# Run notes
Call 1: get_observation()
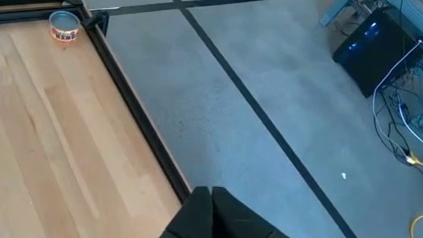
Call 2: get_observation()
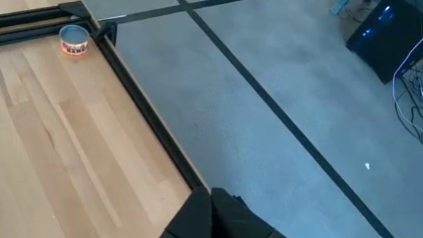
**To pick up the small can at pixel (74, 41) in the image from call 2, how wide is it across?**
Roughly 63 mm.

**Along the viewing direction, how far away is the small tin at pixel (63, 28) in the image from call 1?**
Roughly 713 mm.

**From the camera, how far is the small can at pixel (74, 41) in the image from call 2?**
Roughly 725 mm.

